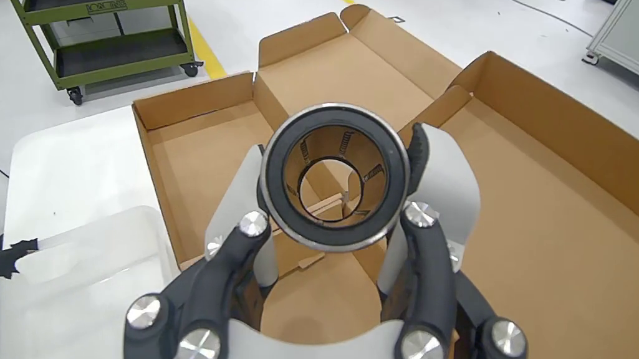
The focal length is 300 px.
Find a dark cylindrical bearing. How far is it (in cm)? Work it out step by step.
Position in the image: (368, 225)
Endpoints: (325, 250), (343, 104)
Size in pixels = √((343 - 325)² + (250 - 104)²) = 147 px
Physical size ≈ 5.1 cm
Depth = focal length × physical size / size in pixels = 300 × 5.1 / 147 = 10.4 cm
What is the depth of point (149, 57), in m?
1.475
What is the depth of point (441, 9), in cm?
253.4
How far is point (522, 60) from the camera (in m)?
2.061
